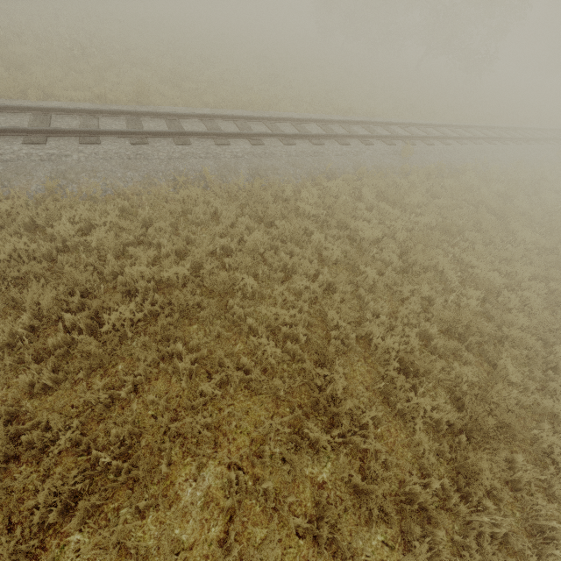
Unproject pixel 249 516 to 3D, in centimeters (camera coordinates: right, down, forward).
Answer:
(-39, 300, 356)

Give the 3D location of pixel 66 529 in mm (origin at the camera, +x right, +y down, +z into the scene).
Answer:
(-2446, 2846, 3201)

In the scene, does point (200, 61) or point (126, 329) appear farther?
point (200, 61)

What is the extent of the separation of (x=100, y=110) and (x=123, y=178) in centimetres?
339

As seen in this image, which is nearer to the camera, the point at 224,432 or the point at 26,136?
the point at 224,432

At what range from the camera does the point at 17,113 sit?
8.10 meters

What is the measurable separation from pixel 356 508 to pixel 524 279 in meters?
7.05

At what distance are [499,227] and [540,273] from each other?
2.13m

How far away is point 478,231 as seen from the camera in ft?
29.7

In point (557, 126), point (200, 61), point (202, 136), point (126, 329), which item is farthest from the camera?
point (557, 126)

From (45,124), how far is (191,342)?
26.3ft

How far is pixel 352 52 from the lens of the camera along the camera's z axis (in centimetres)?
2994

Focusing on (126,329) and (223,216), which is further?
(223,216)

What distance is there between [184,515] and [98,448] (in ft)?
4.74

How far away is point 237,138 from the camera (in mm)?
9602

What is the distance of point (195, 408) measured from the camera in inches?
166

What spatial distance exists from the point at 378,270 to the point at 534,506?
4.55 metres

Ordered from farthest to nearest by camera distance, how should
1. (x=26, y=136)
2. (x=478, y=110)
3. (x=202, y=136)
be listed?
(x=478, y=110) > (x=202, y=136) > (x=26, y=136)

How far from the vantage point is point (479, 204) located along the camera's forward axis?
10.4 meters

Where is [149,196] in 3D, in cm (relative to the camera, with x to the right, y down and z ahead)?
(-333, -213, 712)

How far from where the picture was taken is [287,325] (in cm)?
563

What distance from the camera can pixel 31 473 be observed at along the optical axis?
3447mm

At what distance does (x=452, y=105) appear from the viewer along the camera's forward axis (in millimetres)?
21359
